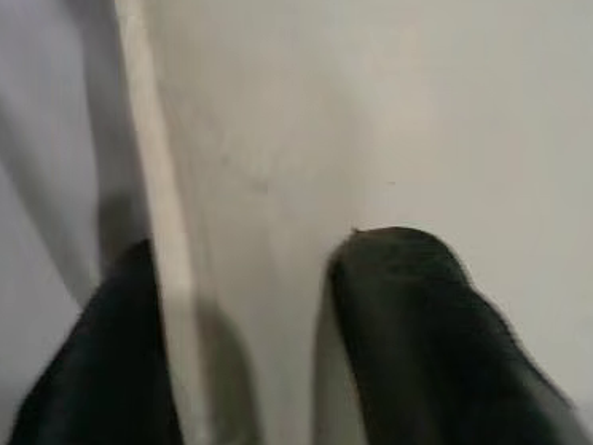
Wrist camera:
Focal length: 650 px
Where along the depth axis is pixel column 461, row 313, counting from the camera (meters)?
0.073 meters
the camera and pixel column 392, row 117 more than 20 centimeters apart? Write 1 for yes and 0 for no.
0
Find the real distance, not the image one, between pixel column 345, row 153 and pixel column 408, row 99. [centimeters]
2.2 centimeters
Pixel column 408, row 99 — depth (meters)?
0.126 meters
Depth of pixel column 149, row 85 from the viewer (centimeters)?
7.4 centimeters
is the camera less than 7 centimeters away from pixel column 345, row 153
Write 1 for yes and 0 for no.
0
